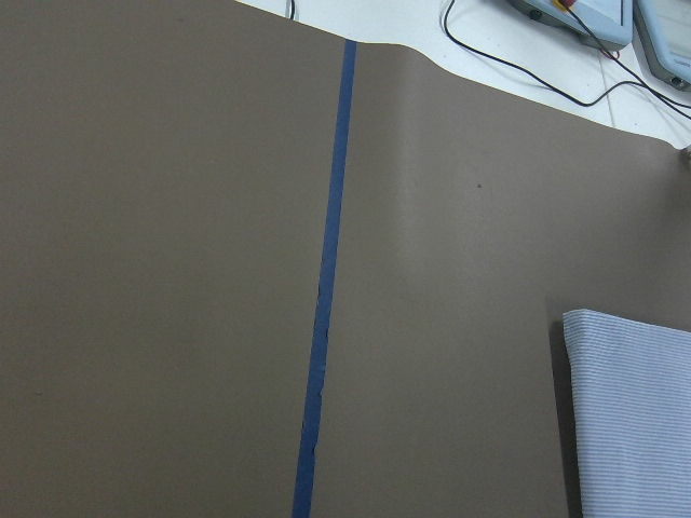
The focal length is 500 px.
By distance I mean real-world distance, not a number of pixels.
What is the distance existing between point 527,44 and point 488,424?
570 mm

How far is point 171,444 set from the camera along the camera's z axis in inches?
10.38

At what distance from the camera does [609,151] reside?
48.5 centimetres

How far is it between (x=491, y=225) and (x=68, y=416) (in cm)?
31.3

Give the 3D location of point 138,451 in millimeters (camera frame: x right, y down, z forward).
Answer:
(-106, 98, 258)

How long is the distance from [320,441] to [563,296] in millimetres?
226

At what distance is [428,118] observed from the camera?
424 millimetres

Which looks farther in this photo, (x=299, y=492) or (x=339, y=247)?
(x=339, y=247)

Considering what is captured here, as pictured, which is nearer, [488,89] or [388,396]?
[388,396]

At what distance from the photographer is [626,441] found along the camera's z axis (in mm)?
355

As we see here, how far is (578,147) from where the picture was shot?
47.3 cm

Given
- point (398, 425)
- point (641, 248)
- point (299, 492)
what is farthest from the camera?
point (641, 248)

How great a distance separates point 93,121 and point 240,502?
9.82 inches

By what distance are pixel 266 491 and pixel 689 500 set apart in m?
0.301

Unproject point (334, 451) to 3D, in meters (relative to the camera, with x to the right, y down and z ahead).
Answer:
(-0.007, 0.109, 0.289)

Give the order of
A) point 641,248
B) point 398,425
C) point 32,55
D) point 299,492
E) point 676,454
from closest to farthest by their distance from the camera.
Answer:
point 299,492
point 398,425
point 32,55
point 676,454
point 641,248

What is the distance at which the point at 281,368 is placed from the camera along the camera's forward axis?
29.8 centimetres

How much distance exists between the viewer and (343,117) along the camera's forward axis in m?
0.394

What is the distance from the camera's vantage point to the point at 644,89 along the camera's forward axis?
29.34 inches

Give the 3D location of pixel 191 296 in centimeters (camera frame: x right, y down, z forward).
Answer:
(-9.2, 2.0, 29.9)

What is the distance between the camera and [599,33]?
0.713m

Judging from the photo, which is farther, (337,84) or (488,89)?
(488,89)

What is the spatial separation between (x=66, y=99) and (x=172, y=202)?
9.7 cm
